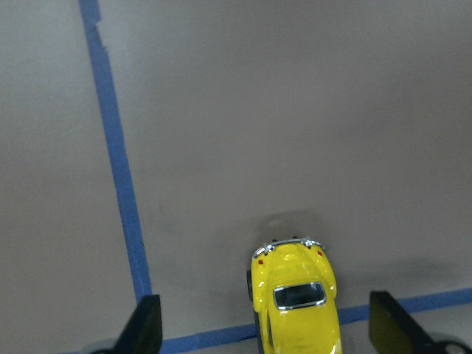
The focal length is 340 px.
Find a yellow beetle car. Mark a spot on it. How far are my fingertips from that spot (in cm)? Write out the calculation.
Where the fingertips would meet: at (262, 300), depth: about 16.0 cm
Yellow beetle car: at (290, 276), depth: about 18.2 cm
Ahead = object depth - fingertip depth = 18.2 - 16.0 = 2.2 cm
Right of the fingertips: about 1.7 cm
Down from the fingertips: about -0.5 cm
Distance = sqrt(ahead^2 + right^2 + down^2) = sqrt(2.2^2 + 1.7^2 + (-0.5)^2) = 2.8 cm
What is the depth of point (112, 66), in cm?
19.0
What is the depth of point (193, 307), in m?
0.206
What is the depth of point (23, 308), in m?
0.201
